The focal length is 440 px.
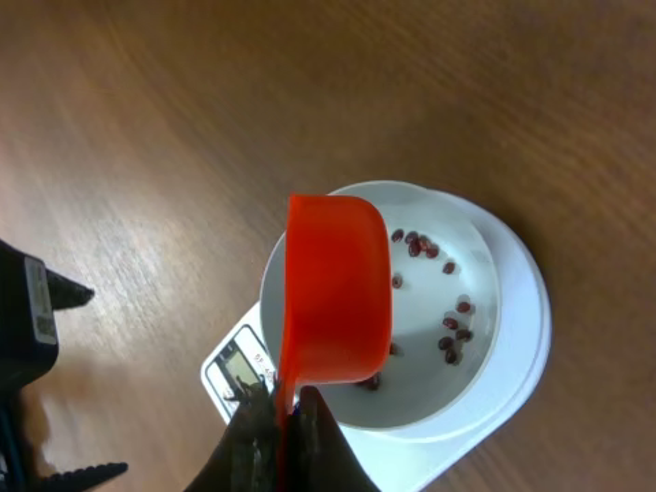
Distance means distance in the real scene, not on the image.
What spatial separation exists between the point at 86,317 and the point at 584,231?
41.8 centimetres

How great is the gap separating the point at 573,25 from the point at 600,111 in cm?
6.4

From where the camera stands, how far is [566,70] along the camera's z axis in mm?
290

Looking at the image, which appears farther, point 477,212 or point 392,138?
point 392,138

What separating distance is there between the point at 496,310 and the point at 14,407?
47.7 cm

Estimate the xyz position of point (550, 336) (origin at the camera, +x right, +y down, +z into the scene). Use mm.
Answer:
(124, 51, 259)

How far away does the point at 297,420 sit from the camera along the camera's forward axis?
8.0 centimetres

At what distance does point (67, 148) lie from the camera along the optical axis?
1.616 ft

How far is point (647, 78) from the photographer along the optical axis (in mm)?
272

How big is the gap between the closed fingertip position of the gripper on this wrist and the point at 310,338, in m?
0.016

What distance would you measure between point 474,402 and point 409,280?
70 millimetres

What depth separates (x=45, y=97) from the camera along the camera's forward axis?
0.537m

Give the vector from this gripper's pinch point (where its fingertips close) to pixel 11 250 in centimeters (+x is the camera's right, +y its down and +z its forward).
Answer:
(-9.1, -3.3, 3.6)

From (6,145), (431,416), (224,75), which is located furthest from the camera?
(6,145)

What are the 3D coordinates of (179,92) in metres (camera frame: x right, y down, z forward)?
(-0.149, -0.155, 0.434)

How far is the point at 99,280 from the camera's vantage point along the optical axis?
419 millimetres

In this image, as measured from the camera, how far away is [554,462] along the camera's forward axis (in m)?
0.245

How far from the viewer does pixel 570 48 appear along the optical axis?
293mm

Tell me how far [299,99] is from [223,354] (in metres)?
0.216

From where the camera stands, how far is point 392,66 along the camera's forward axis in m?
0.342

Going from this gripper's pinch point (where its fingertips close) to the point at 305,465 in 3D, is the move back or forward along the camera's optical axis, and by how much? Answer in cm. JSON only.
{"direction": "back", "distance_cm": 3.2}

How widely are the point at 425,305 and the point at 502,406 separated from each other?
62mm

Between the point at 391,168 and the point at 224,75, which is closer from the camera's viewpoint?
the point at 391,168

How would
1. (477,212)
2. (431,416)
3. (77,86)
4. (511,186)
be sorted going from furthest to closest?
(77,86) > (511,186) > (477,212) > (431,416)

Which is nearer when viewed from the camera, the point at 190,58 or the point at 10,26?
the point at 190,58

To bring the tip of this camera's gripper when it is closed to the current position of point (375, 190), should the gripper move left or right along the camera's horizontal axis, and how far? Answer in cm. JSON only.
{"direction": "right", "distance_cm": 3.2}

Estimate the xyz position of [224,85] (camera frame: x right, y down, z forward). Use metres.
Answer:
(-0.097, -0.151, 0.410)
